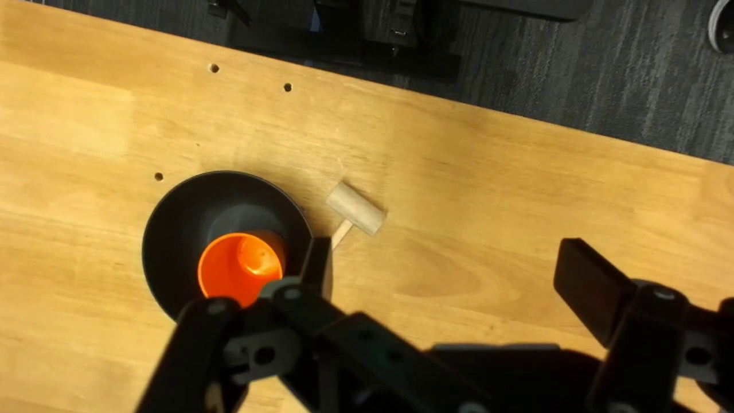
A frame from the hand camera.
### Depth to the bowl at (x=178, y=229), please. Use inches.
18.0

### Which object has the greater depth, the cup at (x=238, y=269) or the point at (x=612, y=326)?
cup at (x=238, y=269)

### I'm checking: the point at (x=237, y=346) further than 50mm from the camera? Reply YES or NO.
YES

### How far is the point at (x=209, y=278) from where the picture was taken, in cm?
41.8

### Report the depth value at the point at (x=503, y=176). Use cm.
46.1

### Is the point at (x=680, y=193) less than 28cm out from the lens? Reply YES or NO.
NO

